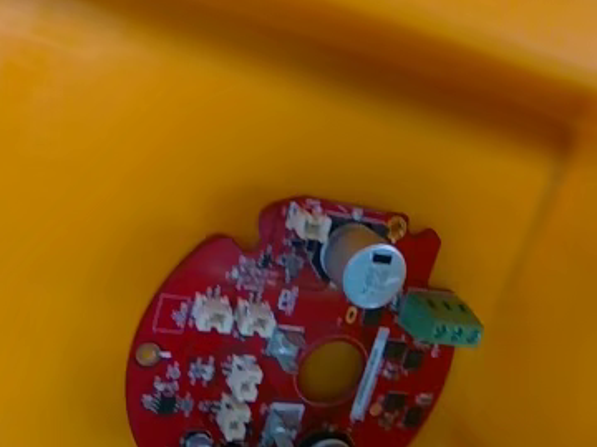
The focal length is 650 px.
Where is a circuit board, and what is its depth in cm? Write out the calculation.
Location: (226, 348)
Opposite edges: (138, 445), (432, 267)
Apparent size = √((432 - 138)² + (445 - 267)²) = 344 px
Actual size ≈ 8.9 cm
Depth = focal length × actual size / apparent size = 650 × 8.9 / 344 = 16.8 cm
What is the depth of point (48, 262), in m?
0.17
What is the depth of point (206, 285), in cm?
15.7
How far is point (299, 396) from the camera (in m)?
0.17
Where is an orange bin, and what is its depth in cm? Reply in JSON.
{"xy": [398, 10], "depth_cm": 9.6}
